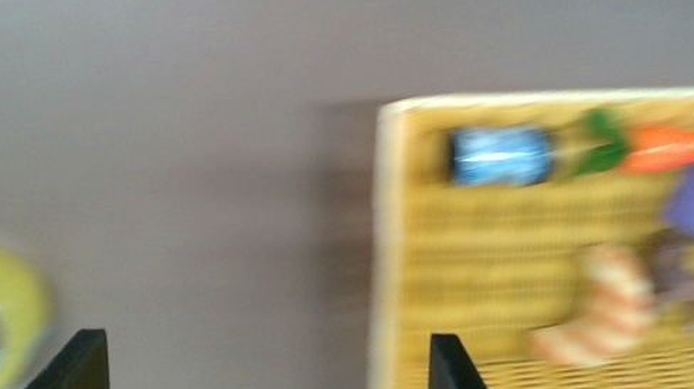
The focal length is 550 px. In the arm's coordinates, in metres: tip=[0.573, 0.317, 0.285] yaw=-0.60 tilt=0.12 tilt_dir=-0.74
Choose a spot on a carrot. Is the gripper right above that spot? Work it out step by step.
Carrot: at (662, 147)
Where the gripper would land: (251, 173)
Gap right in the image: about 0.335 m
Gap up in the image: about 0.016 m
Image right, in the arm's axes = (cos(yaw), sin(yaw)) = (cos(-0.60), sin(-0.60)) = (0.825, -0.565)
Image up, in the arm's axes = (-sin(yaw), cos(yaw)) = (0.565, 0.825)
Move = gap right * image right + gap up * image up = 0.335 * (0.825, -0.565) + 0.016 * (0.565, 0.825) = (0.285, -0.176) m
New position = tip + move = (0.573, 0.317) + (0.285, -0.176) = (0.858, 0.141) m
Length of the move = sqrt(0.285^2 + (-0.176)^2) = 0.335 m
Lined up (within 0.02 m)? 0.335 >= 0.02, so no
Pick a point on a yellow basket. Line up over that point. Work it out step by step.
Yellow basket: at (475, 263)
Where the gripper would land: (251, 173)
Gap right in the image: about 0.193 m
Gap up in the image: about -0.089 m
Image right, in the arm's axes = (cos(yaw), sin(yaw)) = (cos(-0.60), sin(-0.60)) = (0.825, -0.565)
Image up, in the arm's axes = (-sin(yaw), cos(yaw)) = (0.565, 0.825)
Move = gap right * image right + gap up * image up = 0.193 * (0.825, -0.565) + (-0.089) * (0.565, 0.825) = (0.109, -0.182) m
New position = tip + move = (0.573, 0.317) + (0.109, -0.182) = (0.682, 0.135) m
Length of the move = sqrt(0.109^2 + (-0.182)^2) = 0.212 m
Lined up before moving (within 0.02 m)? 0.212 >= 0.02, so no
